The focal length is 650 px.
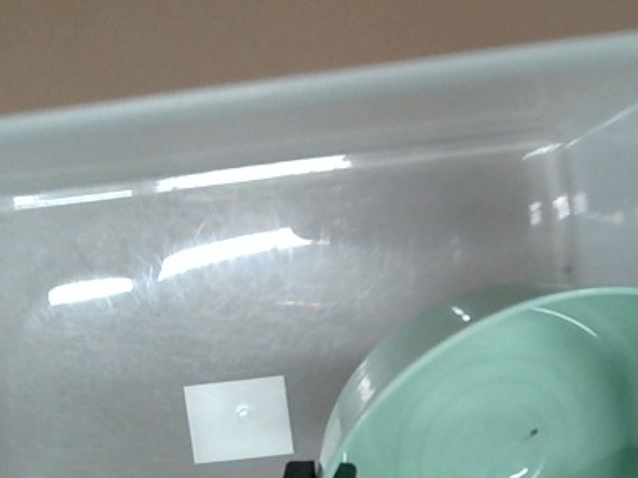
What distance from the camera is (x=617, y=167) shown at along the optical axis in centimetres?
22.8

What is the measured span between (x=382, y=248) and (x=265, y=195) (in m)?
0.06

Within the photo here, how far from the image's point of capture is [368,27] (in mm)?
284

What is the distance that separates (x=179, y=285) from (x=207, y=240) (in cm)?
2.4

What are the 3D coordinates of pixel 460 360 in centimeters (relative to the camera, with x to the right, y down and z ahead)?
(4.1, 3.5, 18.2)

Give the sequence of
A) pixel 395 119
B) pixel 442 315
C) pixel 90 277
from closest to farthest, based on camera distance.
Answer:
pixel 442 315, pixel 395 119, pixel 90 277

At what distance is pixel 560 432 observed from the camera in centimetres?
18.5

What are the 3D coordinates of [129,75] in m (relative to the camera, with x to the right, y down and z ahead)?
(-0.083, -0.071, 0.294)

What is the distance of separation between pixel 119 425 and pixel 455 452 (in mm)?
172

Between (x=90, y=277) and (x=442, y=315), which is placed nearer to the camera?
(x=442, y=315)

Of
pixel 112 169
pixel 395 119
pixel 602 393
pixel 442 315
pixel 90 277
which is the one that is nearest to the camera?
pixel 442 315

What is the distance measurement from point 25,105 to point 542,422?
0.25 meters

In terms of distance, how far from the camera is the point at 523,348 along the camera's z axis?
18.1cm

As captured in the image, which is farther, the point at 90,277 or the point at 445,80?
the point at 90,277

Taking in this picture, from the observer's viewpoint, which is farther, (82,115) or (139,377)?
(139,377)

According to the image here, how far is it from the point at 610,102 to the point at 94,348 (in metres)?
0.24

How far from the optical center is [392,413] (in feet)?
0.60

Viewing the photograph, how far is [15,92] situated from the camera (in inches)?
11.74

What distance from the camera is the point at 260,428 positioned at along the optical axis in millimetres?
288

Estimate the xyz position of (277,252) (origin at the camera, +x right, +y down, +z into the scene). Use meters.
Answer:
(-0.018, 0.006, 0.288)

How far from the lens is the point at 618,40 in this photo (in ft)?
0.57

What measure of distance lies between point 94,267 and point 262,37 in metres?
0.13

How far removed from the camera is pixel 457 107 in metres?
0.23
